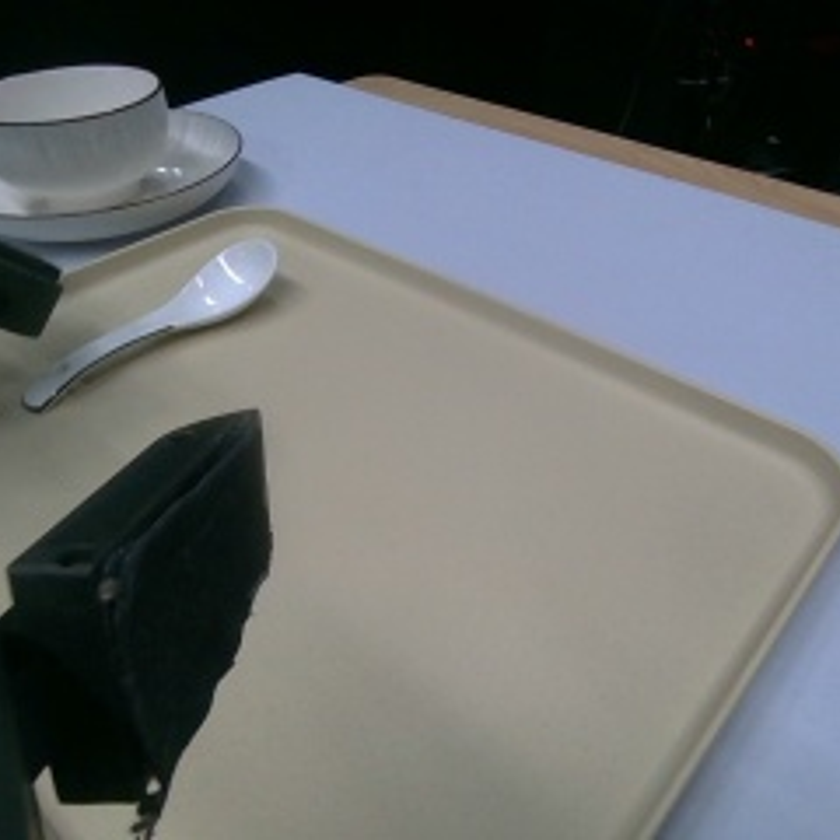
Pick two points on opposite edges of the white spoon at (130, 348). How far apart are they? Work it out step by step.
True size ≈ 13.5 cm
Edges: (37, 411), (275, 252)
Apparent size = √((275 − 37)² + (411 − 252)²) = 286 px
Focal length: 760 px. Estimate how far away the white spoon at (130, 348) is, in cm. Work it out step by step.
Distance = focal length × true size / apparent size = 760 × 13.5 / 286 = 35.9 cm
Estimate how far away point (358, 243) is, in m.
0.42
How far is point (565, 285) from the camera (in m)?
0.41
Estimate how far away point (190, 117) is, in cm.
52.0
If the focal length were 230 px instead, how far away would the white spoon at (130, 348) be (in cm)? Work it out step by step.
Distance = focal length × true size / apparent size = 230 × 13.5 / 286 = 10.9 cm
